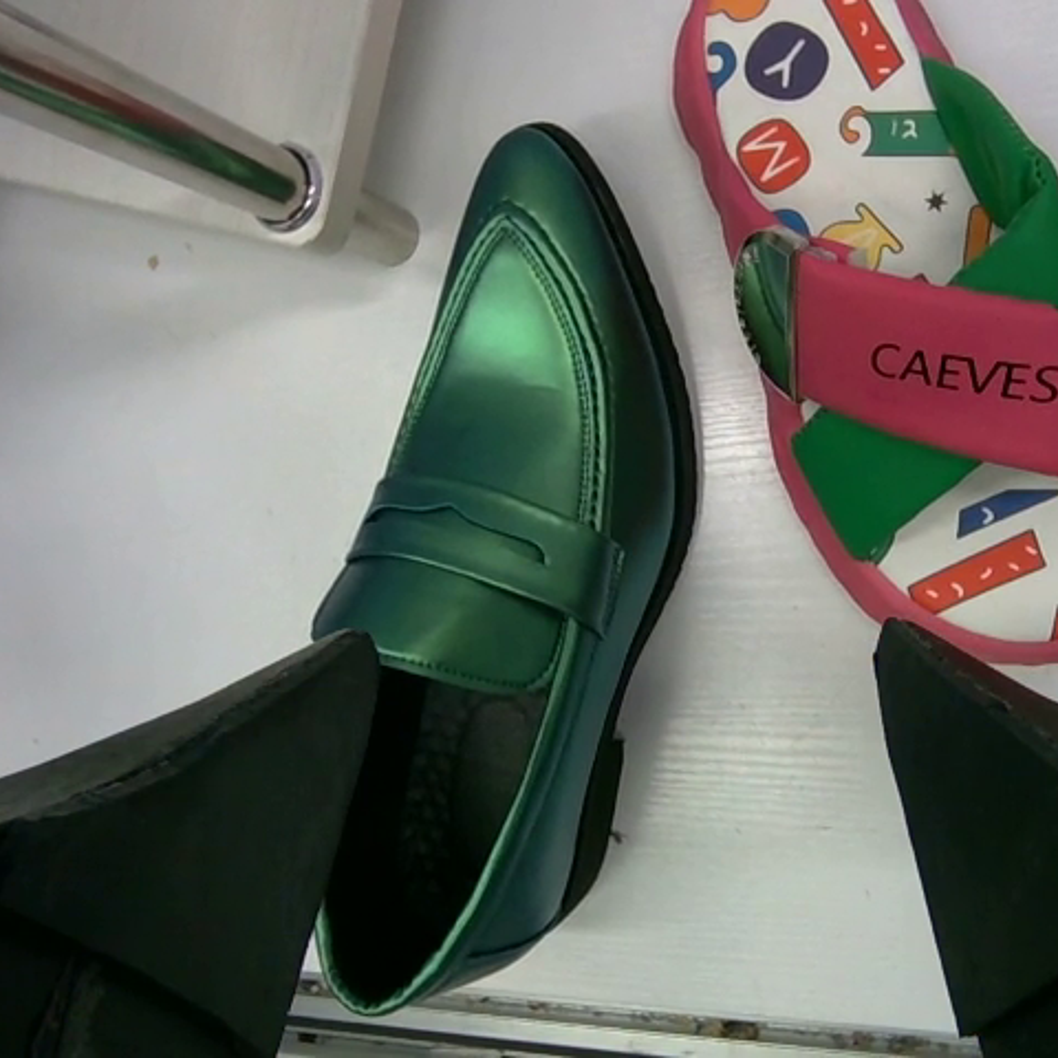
1. If a line-scan sensor read this frame column by column starting from the left edge, which would it capture first, the flip-flop at pixel (854, 186) or the glossy dark green loafer at pixel (514, 560)?
the glossy dark green loafer
2. Trimming the image upward from its lower edge, which of the glossy dark green loafer at pixel (514, 560) or the flip-flop at pixel (854, 186) is the last to be trimmed off?
the flip-flop
3. Reading the image line by line, starting at the top like a page of text, which of the glossy dark green loafer at pixel (514, 560) or the flip-flop at pixel (854, 186) comes later?
the glossy dark green loafer
